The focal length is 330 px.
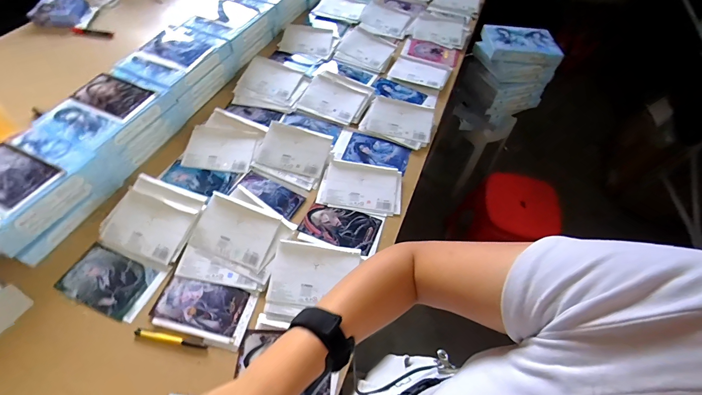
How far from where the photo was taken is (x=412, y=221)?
1.845m

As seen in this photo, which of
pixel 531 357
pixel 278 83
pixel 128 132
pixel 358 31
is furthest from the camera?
pixel 358 31

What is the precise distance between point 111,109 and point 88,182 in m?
0.190

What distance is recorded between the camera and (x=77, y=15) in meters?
1.180

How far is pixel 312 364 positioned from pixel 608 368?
19.9 cm

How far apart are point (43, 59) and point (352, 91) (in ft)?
3.212

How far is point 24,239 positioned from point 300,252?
532 millimetres

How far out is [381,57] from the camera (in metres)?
1.125

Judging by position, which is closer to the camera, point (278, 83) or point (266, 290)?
point (266, 290)

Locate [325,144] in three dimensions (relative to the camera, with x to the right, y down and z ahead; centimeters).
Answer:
(-6.9, -14.0, 86.6)

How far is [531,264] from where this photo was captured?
23.3 centimetres

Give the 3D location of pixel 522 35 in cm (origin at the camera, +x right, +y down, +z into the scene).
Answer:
(63.4, -59.8, 120.3)

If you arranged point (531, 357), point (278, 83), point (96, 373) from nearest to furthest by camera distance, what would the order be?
point (531, 357) → point (96, 373) → point (278, 83)

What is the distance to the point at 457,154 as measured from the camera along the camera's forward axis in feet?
4.953

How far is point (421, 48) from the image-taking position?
1.206 metres

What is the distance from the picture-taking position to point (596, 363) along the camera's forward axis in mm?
179

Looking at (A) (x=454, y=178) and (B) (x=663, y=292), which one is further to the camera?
(A) (x=454, y=178)

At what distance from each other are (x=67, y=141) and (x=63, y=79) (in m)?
0.451

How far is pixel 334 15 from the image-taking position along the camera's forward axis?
1.277 metres

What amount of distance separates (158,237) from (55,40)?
91.5 centimetres

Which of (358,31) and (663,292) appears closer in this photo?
(663,292)

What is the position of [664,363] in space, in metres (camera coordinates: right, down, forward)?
(0.151, 0.080, 0.157)

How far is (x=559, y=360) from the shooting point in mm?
194
